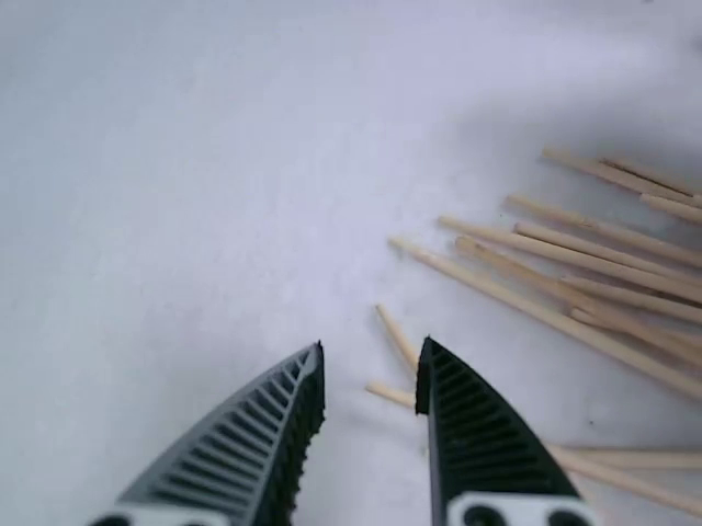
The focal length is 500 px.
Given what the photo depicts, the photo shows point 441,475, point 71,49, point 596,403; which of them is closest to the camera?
point 441,475

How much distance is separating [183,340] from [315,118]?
0.119m

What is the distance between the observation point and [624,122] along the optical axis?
0.669ft

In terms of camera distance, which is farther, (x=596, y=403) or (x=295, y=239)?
(x=295, y=239)

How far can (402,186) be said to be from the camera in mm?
213

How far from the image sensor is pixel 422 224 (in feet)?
0.664

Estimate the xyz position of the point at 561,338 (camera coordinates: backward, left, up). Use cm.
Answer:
(-17.2, -7.6, -2.8)

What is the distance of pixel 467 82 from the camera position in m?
0.230

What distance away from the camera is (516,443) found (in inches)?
3.76

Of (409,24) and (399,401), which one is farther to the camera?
(409,24)

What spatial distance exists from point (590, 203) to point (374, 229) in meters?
0.083

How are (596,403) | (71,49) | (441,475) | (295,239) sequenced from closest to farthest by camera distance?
1. (441,475)
2. (596,403)
3. (295,239)
4. (71,49)

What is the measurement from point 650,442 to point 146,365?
17.9cm

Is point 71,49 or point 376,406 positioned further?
point 71,49

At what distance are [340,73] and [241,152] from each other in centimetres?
6.4

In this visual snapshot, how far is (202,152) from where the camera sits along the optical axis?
0.245 meters

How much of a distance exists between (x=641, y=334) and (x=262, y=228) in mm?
148

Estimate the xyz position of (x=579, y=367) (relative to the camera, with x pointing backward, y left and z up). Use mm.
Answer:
(-166, -79, -37)

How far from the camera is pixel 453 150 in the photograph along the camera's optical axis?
0.216 m

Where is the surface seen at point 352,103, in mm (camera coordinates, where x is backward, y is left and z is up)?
(-240, -6, 74)

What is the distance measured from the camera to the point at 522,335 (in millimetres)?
175

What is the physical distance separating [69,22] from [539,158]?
0.305 m

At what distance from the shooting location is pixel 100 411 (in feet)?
0.642
